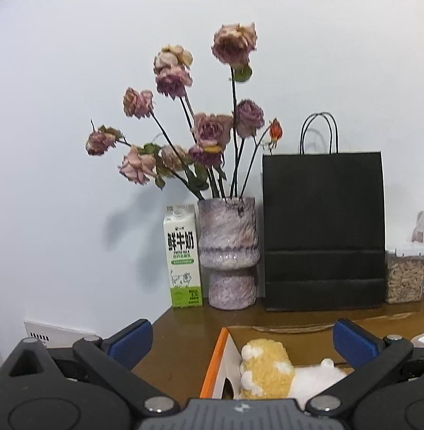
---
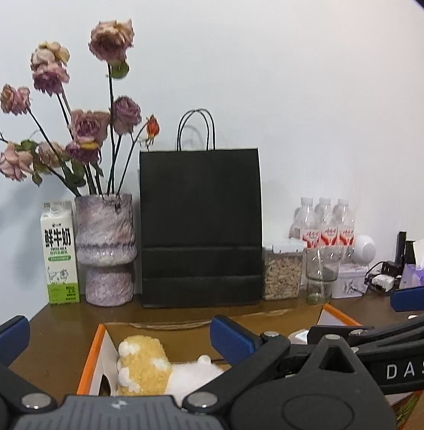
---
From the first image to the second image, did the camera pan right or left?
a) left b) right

b) right

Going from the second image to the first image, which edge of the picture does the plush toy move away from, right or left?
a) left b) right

a) left

